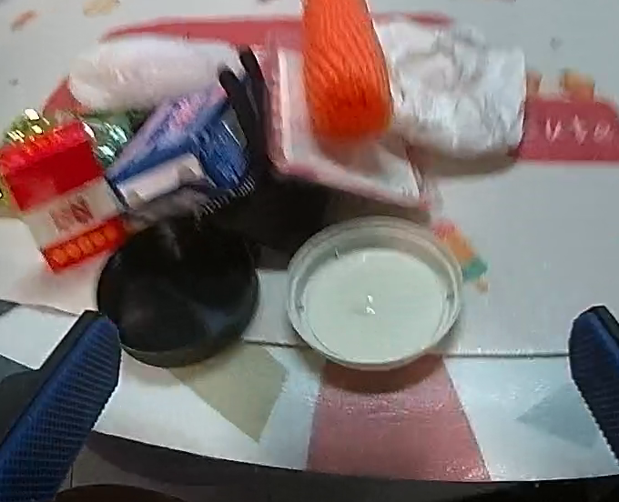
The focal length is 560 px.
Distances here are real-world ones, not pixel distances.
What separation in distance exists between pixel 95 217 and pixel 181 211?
5.6 cm

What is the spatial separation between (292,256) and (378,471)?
0.133 m

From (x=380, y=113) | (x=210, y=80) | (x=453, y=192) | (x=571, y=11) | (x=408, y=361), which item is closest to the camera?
(x=408, y=361)

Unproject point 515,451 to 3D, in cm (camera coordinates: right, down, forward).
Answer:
(9.4, 9.7, 24.0)

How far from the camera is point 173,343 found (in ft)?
0.925

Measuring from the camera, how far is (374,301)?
299 mm

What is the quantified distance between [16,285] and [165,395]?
0.455 feet

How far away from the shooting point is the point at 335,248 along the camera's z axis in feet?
1.050

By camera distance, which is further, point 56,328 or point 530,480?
point 56,328

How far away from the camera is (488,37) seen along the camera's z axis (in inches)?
17.82

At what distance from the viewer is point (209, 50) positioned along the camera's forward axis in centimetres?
38.5

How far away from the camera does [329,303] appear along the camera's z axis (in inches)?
11.91

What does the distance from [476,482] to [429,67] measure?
0.849ft

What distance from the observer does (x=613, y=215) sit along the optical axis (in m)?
0.308

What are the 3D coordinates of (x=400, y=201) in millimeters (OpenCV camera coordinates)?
(53, -29, 324)

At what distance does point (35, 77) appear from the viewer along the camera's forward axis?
20.20 inches

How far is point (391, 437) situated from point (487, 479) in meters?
0.050

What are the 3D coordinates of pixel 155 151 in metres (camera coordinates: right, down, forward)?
(-0.089, -0.055, 0.310)

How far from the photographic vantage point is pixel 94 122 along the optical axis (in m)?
0.363

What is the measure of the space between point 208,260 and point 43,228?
103 mm

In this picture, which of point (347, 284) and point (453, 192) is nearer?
point (347, 284)

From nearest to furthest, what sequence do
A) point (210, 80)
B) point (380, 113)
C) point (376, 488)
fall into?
point (380, 113)
point (210, 80)
point (376, 488)

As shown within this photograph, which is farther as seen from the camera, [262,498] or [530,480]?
[262,498]
